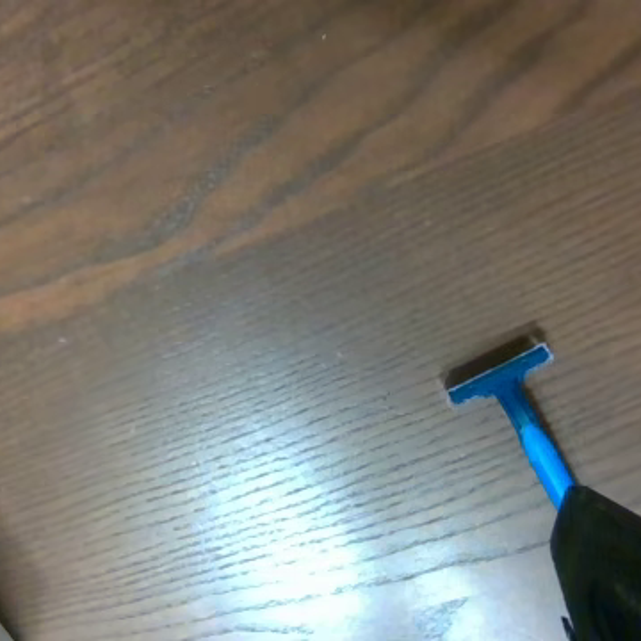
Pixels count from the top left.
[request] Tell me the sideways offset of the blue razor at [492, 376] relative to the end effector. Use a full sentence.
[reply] Lining my fingers up with the blue razor at [492, 376] takes a sideways move of 88 millimetres to the right.
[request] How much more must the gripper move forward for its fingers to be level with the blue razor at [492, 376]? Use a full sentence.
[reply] Looking down the gripper's axis, the fingertips are behind the blue razor at [492, 376] by 126 millimetres.
